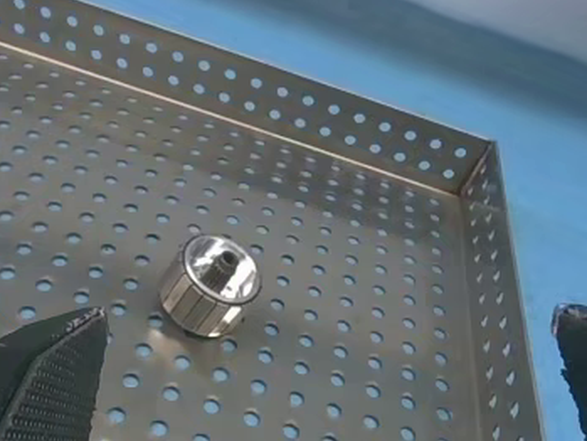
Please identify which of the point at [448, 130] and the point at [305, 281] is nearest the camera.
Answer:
point at [305, 281]
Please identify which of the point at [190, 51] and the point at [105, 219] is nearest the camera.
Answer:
point at [105, 219]
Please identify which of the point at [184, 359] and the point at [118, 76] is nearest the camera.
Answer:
point at [184, 359]
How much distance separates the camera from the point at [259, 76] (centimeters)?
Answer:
36.6
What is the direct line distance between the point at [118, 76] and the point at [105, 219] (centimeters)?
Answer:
11.6
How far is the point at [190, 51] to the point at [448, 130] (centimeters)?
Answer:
14.8
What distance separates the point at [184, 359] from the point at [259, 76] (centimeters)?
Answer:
17.8
